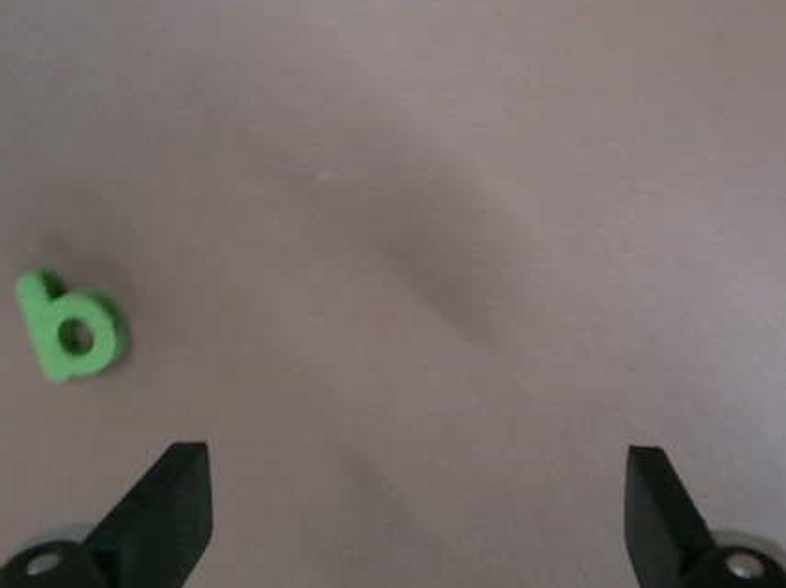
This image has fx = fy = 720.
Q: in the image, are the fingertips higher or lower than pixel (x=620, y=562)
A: Higher
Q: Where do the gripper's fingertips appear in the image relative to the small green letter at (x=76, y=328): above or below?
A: Below
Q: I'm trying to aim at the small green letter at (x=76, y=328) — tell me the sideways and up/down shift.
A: Left 105 mm, then up 25 mm
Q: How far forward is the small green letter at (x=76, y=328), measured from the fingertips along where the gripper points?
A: 51 mm
